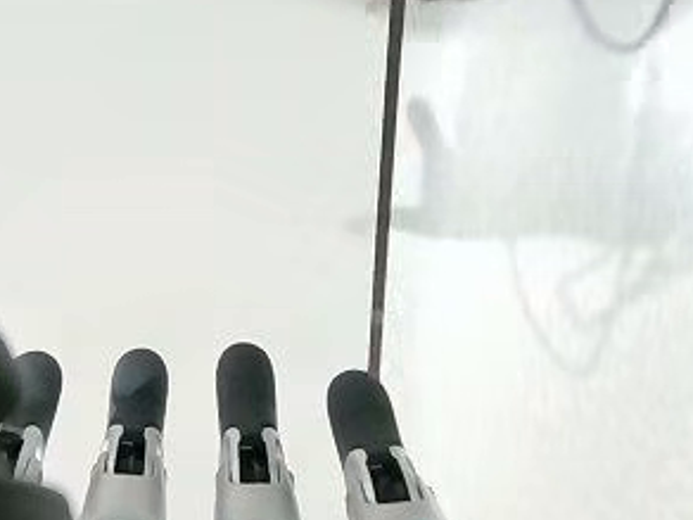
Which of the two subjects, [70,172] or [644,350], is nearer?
[70,172]

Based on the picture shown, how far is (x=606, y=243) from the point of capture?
66.3 centimetres

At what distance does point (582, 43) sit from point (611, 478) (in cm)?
36.2

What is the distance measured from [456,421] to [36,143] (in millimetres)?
558

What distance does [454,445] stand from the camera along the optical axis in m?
0.739

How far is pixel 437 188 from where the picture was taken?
2.222ft

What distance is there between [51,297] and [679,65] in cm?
50.9

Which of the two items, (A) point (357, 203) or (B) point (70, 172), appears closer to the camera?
(B) point (70, 172)

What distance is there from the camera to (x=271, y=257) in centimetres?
43.3

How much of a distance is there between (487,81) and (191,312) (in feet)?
1.239

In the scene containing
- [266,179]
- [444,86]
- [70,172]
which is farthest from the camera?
[444,86]

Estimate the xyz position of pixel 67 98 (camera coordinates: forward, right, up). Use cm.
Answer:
(25.9, -10.3, 6.0)

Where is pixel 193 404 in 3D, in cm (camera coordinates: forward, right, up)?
(37.4, -7.8, -7.5)

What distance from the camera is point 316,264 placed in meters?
0.494

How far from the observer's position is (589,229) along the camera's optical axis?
0.662 meters

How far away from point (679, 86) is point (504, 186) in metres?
0.134

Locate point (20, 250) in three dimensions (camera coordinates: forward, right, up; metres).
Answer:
(0.248, -0.116, 0.003)

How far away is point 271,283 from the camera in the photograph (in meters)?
0.438

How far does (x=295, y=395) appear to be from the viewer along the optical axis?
490 millimetres

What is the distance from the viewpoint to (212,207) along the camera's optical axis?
363 mm

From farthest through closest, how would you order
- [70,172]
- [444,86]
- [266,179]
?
[444,86]
[266,179]
[70,172]

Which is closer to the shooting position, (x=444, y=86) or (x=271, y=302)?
(x=271, y=302)

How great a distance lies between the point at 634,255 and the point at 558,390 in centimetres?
13.1
